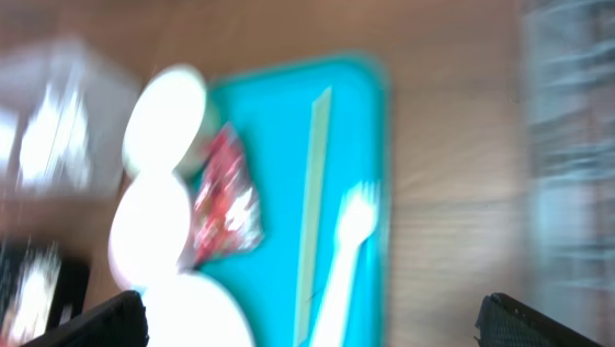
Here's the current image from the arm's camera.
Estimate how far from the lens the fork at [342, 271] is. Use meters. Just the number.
0.31
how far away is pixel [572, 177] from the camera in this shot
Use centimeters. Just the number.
25
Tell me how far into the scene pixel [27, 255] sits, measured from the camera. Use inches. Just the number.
22
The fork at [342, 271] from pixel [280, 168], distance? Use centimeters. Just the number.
12
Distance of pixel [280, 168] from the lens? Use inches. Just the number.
15
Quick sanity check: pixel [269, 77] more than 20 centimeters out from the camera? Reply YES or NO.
YES
